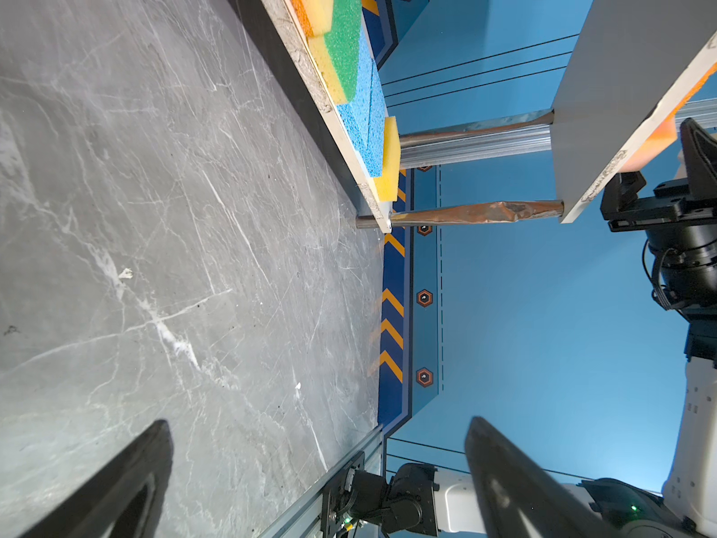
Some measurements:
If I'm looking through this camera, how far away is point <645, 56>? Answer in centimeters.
30.5 centimeters

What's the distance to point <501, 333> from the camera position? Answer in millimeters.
811 millimeters

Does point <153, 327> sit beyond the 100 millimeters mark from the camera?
yep

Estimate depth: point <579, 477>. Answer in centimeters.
71.4 centimeters

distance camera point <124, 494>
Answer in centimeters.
6.6 centimeters

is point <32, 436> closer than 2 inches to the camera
nope

